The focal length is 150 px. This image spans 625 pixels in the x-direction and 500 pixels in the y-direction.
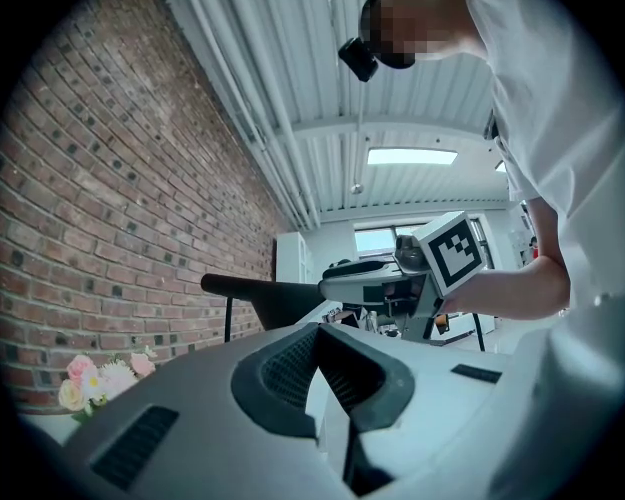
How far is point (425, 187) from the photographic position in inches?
96.51

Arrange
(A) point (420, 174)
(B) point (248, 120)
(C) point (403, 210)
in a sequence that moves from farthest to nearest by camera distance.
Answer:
(C) point (403, 210)
(A) point (420, 174)
(B) point (248, 120)

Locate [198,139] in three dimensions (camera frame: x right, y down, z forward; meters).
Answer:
(-0.693, -0.665, 0.662)

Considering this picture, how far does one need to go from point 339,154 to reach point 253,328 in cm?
228.2

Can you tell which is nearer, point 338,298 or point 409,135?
point 338,298

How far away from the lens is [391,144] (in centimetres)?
166.8

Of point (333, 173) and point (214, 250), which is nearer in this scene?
point (214, 250)

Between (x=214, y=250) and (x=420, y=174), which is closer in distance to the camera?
(x=214, y=250)

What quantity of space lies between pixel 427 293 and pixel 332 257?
2802mm

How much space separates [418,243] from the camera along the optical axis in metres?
0.14

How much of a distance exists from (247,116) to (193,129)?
0.55 metres

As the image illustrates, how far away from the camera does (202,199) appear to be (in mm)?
746

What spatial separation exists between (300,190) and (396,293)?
2.28 metres

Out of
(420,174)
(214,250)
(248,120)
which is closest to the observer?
(214,250)

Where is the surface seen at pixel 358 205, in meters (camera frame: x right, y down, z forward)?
(0.975, -0.947, 3.051)

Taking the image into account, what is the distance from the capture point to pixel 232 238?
1.02m

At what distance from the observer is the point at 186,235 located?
633 mm

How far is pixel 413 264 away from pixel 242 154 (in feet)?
5.13

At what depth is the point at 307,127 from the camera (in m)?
1.34

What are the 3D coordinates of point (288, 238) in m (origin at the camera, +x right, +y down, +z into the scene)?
(-0.277, -0.133, 1.726)

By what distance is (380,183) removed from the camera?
243.3cm

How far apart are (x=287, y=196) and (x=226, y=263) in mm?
1425

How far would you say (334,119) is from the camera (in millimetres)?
1325
